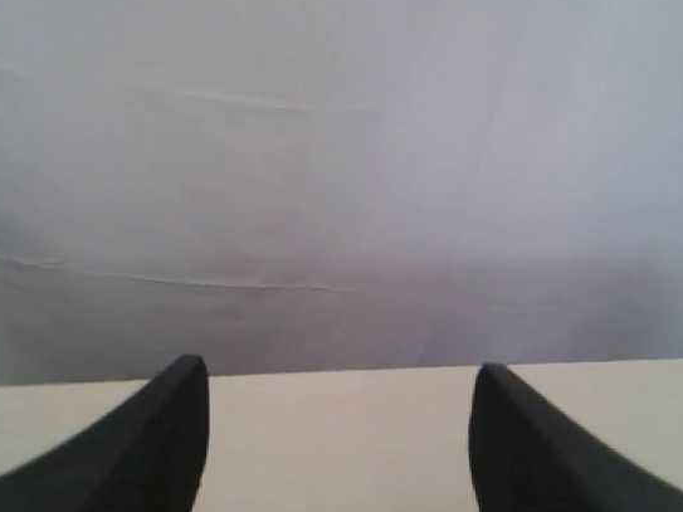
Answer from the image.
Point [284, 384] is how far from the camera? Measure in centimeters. It's roughly 59.8 cm from the lens.
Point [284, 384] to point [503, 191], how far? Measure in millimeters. Straight line: 422 mm.
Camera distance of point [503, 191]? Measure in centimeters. Roughly 84.2 cm from the viewpoint.
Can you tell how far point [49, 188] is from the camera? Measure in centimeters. Roughly 78.5 cm.
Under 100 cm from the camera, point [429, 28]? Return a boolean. true
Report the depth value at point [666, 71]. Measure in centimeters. Estimated at 75.6 cm.
